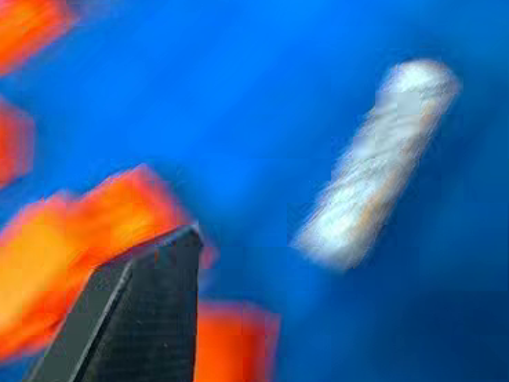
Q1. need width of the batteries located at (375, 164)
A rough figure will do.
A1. 2 cm

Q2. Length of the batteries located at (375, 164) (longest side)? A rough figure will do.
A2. 7 cm

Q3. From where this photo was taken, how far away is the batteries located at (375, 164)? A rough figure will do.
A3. 15 cm

